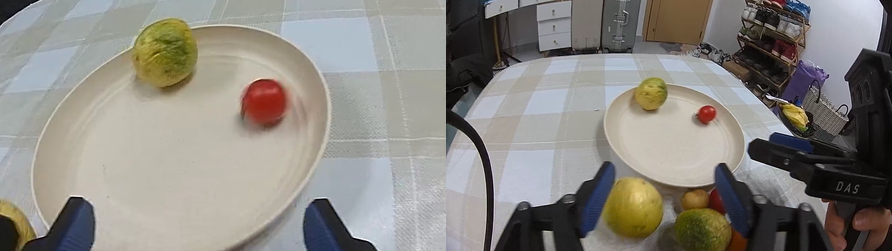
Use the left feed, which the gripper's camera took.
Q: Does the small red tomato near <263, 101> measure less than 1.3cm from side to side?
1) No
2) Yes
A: 1) No
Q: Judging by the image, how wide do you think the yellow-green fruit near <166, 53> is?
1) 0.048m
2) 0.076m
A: 1) 0.048m
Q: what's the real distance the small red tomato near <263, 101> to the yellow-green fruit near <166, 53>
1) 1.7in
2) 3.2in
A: 2) 3.2in
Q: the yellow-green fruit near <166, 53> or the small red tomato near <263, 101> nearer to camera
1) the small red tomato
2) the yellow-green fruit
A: 1) the small red tomato
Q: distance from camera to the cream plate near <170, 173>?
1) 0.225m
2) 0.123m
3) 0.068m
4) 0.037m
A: 1) 0.225m
